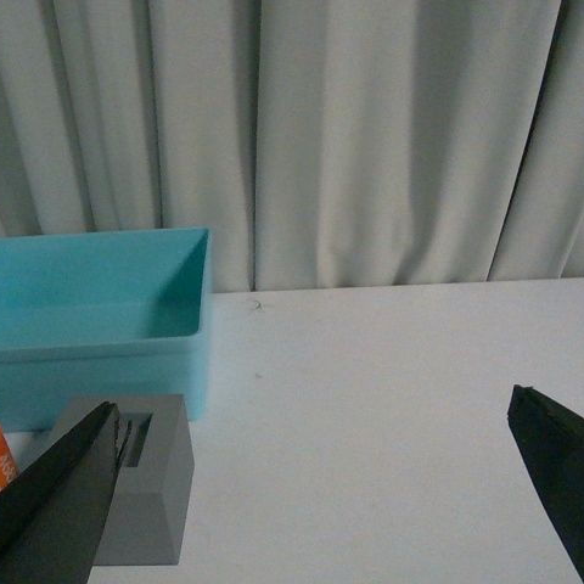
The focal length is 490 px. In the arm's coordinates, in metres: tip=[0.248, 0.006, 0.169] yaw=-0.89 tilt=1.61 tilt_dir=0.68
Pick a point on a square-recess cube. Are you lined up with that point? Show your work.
Square-recess cube: at (140, 486)
Going straight down, the gripper lands: below the picture
Error right in the picture ≈ -0.086 m
Error up in the picture ≈ 0.131 m
Picture right, in the arm's axes = (cos(yaw), sin(yaw)) = (cos(-0.89), sin(-0.89)) = (0.629, -0.777)
Picture up, in the arm's axes = (-sin(yaw), cos(yaw)) = (0.777, 0.629)
Move = error right × picture right + error up × picture up = -0.086 × (0.629, -0.777) + 0.131 × (0.777, 0.629) = (0.048, 0.149) m
New position = tip + move = (0.248, 0.006) + (0.048, 0.149) = (0.296, 0.155) m
Length of the move = √(0.048² + 0.149²) = 0.157 m
Lined up (within 0.02 m)? 0.157 ≥ 0.02, so no
